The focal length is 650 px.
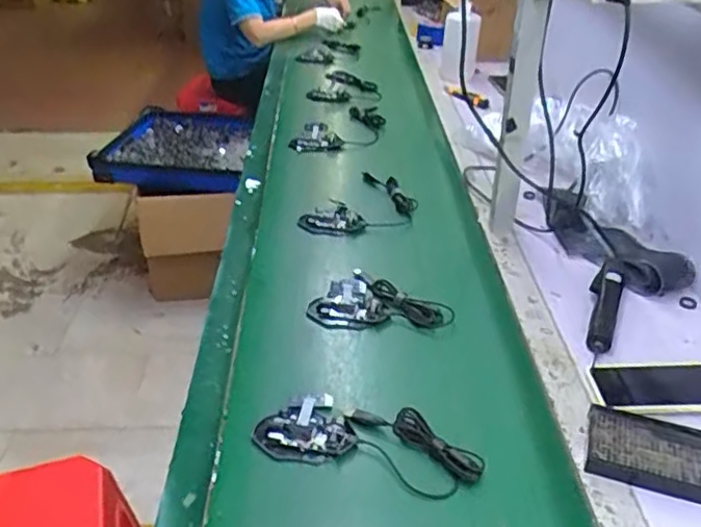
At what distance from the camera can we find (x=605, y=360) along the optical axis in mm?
855

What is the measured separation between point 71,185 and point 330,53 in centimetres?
127.1

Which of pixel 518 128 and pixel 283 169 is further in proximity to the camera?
pixel 283 169

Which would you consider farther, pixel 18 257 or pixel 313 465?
pixel 18 257

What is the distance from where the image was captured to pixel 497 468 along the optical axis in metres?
0.708

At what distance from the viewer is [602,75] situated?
1.177 metres

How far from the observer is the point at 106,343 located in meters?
1.882

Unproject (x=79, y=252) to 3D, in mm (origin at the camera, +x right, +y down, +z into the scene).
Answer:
(-935, -38, 2248)

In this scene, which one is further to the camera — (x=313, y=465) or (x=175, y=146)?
(x=175, y=146)

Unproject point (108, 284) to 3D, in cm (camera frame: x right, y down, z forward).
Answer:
(-78.6, 6.9, 211.8)

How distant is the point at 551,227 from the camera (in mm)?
1101

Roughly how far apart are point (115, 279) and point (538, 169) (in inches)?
57.40

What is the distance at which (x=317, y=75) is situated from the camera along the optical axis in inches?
65.55

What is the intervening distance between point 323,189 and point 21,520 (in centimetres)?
73.9

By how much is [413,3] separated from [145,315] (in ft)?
4.211

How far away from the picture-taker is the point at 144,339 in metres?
1.868

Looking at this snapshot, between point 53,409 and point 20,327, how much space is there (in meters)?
0.363

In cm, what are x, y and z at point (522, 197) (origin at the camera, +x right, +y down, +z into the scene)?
(31.7, -12.2, 120.1)

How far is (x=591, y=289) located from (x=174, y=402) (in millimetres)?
1132

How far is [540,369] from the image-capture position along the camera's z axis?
0.843 m

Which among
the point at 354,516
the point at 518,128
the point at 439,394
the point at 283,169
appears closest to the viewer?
the point at 354,516

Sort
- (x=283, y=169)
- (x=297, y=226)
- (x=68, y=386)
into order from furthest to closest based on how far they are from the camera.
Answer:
1. (x=68, y=386)
2. (x=283, y=169)
3. (x=297, y=226)

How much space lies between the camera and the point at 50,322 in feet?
6.468
